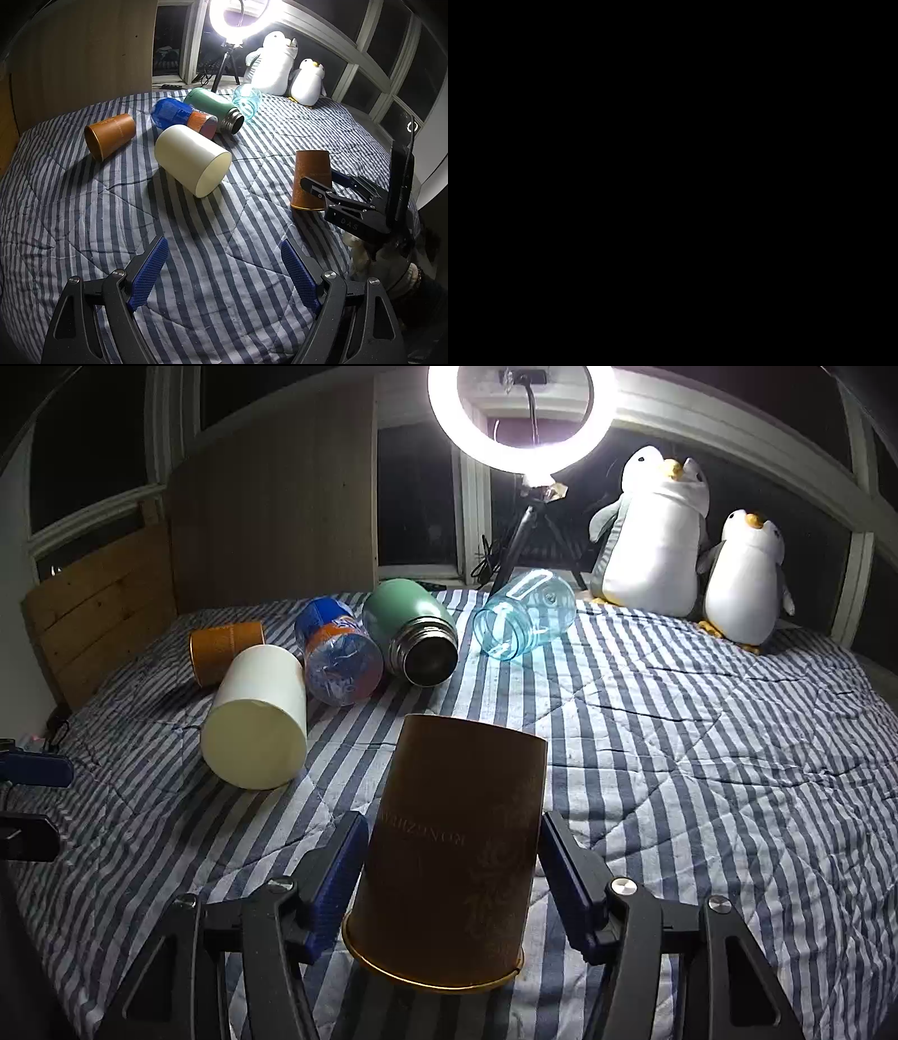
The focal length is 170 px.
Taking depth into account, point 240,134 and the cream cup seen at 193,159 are 20.0 centimeters apart.
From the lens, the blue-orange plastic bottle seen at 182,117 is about 28.0 centimeters away.
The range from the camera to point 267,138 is 38.8 centimeters.
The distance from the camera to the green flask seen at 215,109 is 31.5 centimeters.
